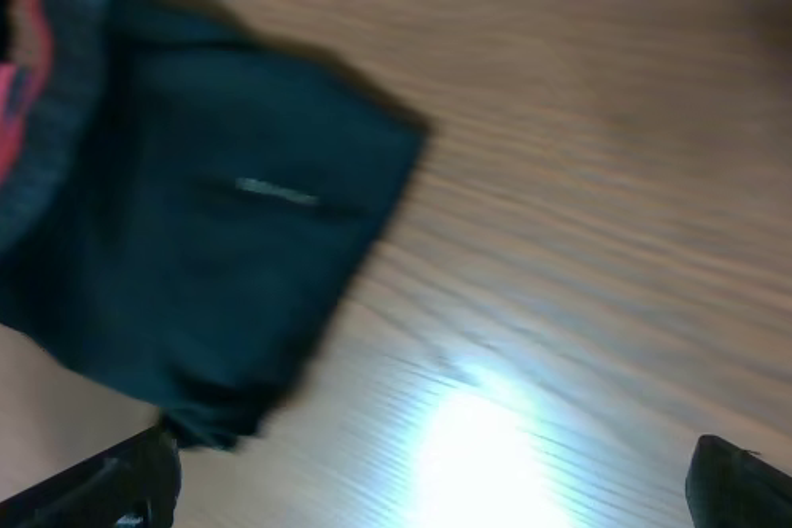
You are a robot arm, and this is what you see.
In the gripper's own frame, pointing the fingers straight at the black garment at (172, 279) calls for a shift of 6 inches left and 2 inches down.
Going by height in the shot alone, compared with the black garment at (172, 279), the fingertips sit lower.
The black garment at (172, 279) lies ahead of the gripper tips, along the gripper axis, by 8 inches.
